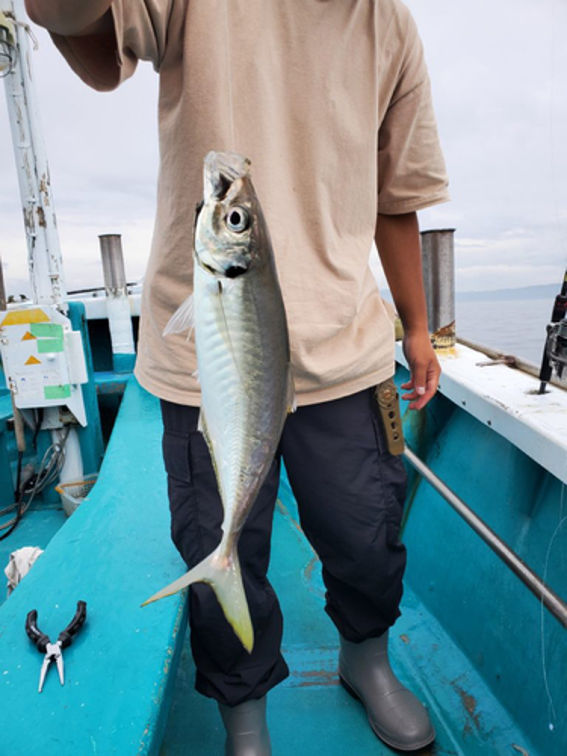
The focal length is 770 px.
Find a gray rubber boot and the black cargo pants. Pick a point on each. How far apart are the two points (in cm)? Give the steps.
Gray rubber boot: pixel (384, 694), depth ≈ 144.3 cm
Black cargo pants: pixel (328, 519), depth ≈ 132.3 cm
Difference in the image plane ≈ 37.0 cm
Depth difference = 144.3 - 132.3 = 12.0 cm
Distance = √(difference in the image plane² + depth difference²) = √(37.0² + 12.0²) = 38.9 cm
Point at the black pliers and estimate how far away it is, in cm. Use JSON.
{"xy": [53, 646], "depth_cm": 121.4}
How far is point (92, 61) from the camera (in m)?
1.084
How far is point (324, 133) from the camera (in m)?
1.200
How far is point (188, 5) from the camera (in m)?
1.108
